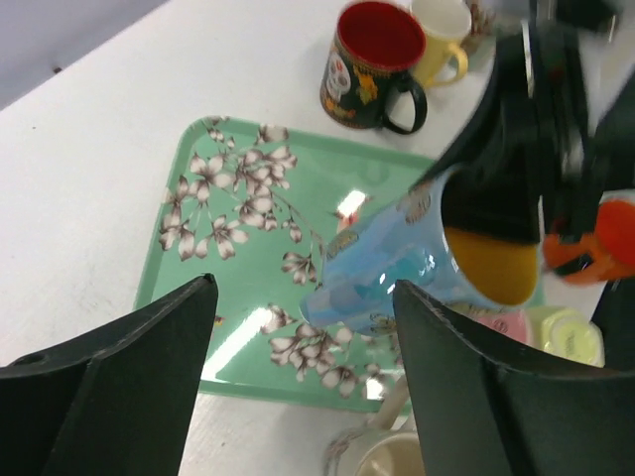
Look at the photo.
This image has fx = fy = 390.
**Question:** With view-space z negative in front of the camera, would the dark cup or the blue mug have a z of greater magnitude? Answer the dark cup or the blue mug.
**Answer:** the dark cup

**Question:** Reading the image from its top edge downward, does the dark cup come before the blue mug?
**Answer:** yes

